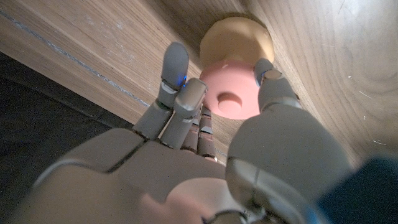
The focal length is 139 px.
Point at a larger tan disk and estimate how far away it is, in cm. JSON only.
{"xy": [235, 42], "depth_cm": 14.4}
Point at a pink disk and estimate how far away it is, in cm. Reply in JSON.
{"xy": [231, 93], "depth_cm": 13.4}
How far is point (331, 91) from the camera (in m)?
0.186
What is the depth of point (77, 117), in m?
0.497
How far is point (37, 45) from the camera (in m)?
0.320
